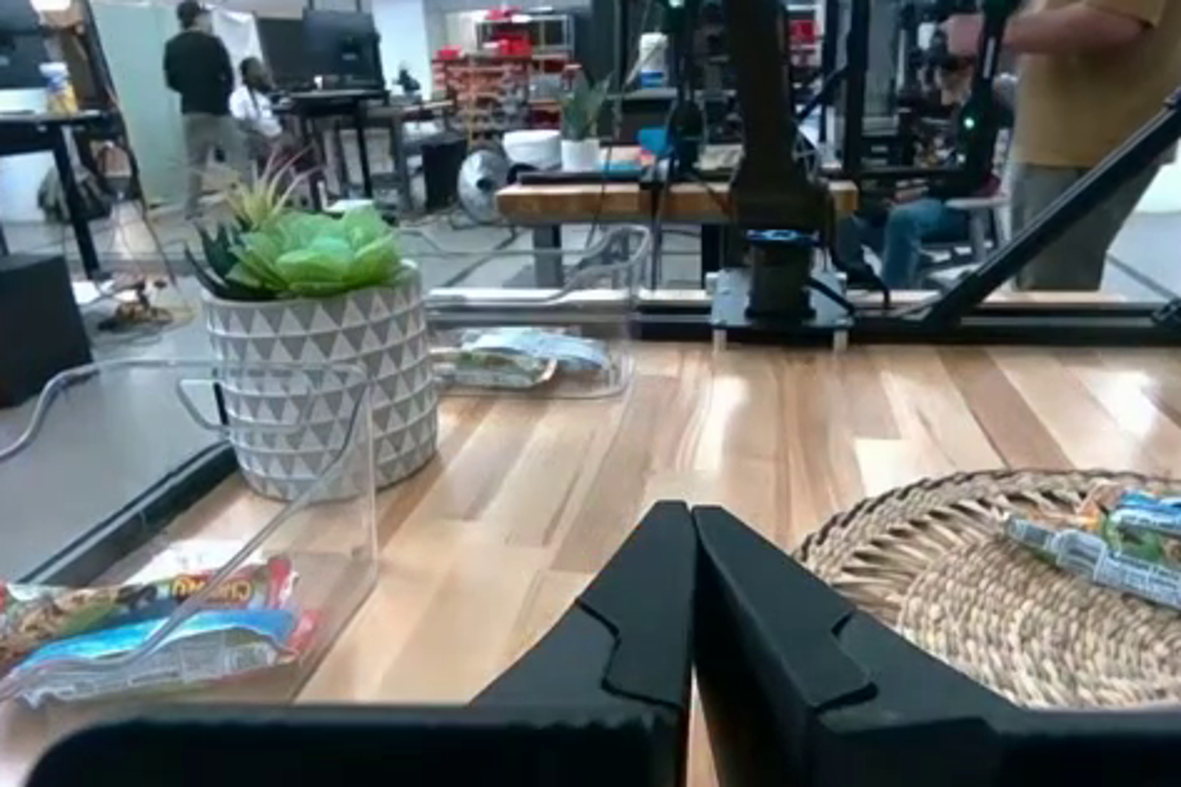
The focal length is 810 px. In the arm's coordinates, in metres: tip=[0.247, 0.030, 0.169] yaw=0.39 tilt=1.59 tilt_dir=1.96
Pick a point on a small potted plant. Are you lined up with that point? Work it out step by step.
Small potted plant: pixel (313, 288)
Going straight down, the gripper lands: below the image
Gap right in the image ~ -0.192 m
Gap up in the image ~ 0.357 m
Image right, in the arm's axes = (cos(yaw), sin(yaw)) = (cos(0.39), sin(0.39)) = (0.925, 0.380)
Image up, in the arm's axes = (-sin(yaw), cos(yaw)) = (-0.380, 0.925)
Move = gap right * image right + gap up * image up = -0.192 * (0.925, 0.380) + 0.357 * (-0.380, 0.925) = (-0.313, 0.257) m
New position = tip + move = (0.247, 0.030) + (-0.313, 0.257) = (-0.066, 0.287) m
Length of the move = sqrt((-0.313)**2 + 0.257**2) = 0.405 m
Lined up (within 0.02 m)? 0.405 >= 0.02, so no
